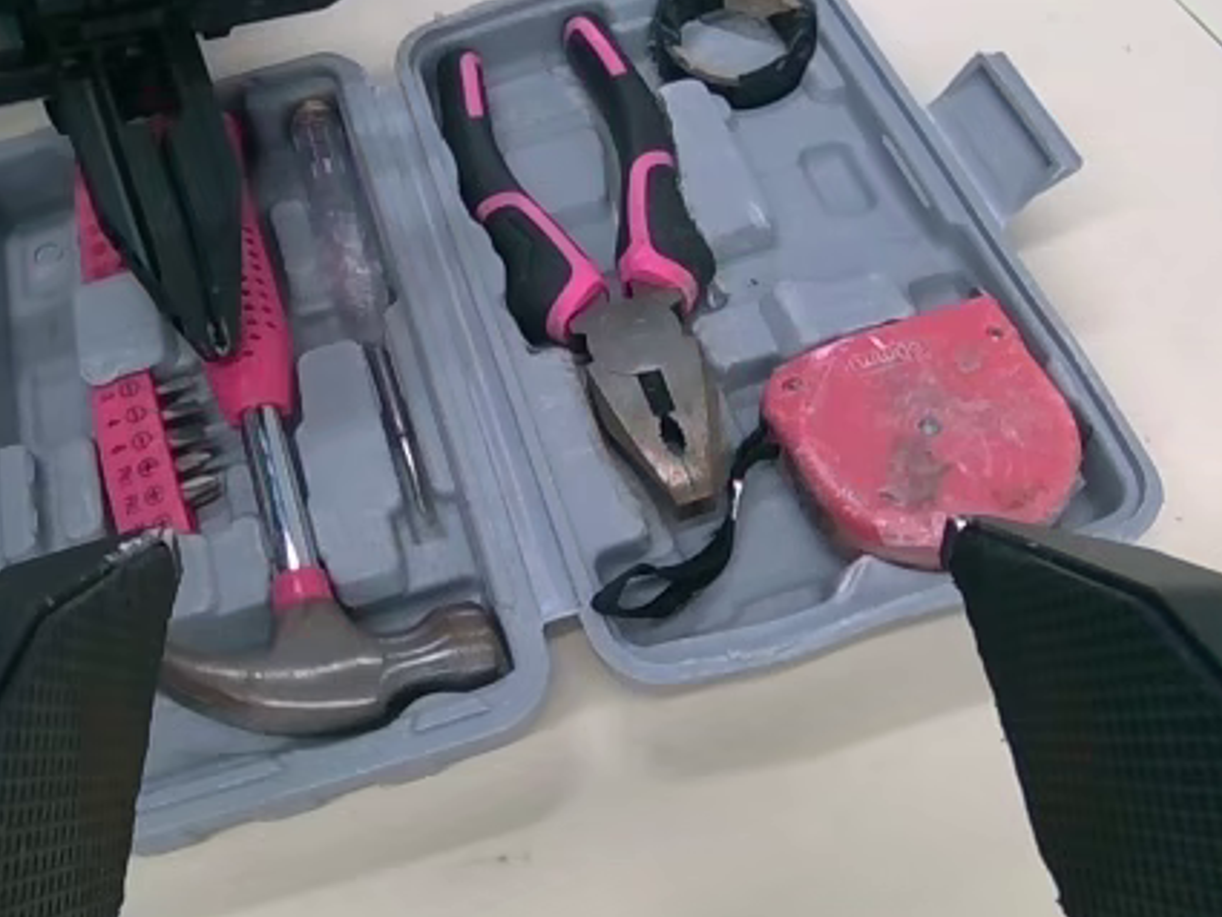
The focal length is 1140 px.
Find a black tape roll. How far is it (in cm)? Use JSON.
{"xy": [731, 30], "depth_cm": 31.3}
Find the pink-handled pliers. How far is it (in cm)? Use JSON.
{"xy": [639, 343], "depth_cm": 25.7}
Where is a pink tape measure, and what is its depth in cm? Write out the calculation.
Location: (907, 424)
Edges: (803, 487), (1053, 384)
Span in pixels = sqrt((1053 - 803)^2 + (487 - 384)^2) = 270 px
Physical span ≈ 5.8 cm
Depth = focal length * physical span / span in pixels = 1140 * 5.8 / 270 = 24.5 cm
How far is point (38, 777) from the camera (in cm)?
7.1
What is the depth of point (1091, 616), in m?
0.079
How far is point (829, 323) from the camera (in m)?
0.258
